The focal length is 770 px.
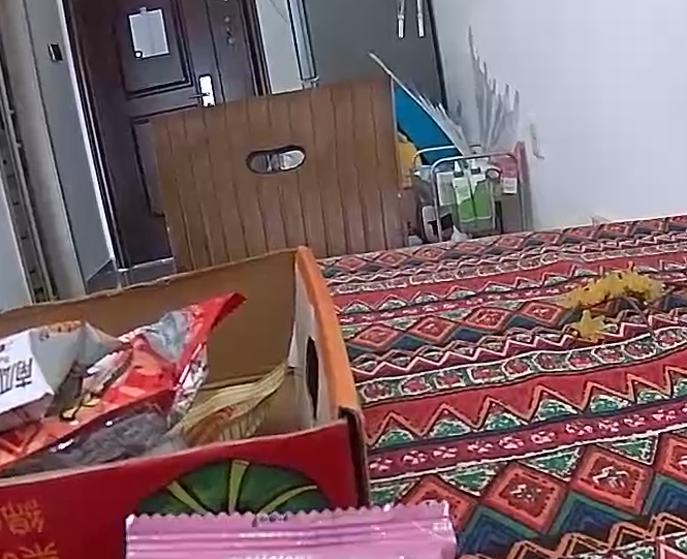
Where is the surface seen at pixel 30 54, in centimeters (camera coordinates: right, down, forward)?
(-162.7, -126.7, 376.4)

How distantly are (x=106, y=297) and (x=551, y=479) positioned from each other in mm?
248

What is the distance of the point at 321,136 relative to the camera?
122.0 centimetres

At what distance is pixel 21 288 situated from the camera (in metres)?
3.377

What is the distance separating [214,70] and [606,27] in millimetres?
3674

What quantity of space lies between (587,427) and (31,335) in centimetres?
22.8

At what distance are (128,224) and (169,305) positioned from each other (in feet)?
15.048

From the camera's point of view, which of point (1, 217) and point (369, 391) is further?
point (1, 217)

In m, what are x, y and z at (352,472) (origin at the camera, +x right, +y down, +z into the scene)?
(0.003, 0.050, 0.197)

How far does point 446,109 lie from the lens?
3031 millimetres

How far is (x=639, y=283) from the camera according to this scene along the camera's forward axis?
0.454 meters

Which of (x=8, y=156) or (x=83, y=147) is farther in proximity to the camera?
(x=83, y=147)

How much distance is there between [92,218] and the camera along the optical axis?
4485 mm

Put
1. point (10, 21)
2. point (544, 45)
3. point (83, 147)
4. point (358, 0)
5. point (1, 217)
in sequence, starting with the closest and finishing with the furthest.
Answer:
point (544, 45)
point (358, 0)
point (1, 217)
point (10, 21)
point (83, 147)

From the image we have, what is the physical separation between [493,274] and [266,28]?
4.321 m

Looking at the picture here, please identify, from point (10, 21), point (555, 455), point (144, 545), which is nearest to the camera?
point (144, 545)

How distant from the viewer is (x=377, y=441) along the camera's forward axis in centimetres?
33.2

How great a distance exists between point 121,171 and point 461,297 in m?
4.513

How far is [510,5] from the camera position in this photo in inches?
75.61

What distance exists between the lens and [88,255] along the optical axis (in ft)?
14.123

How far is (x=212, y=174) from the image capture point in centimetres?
123.2

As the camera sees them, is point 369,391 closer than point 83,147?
Yes

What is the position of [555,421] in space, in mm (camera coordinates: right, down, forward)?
(93, 60, 325)
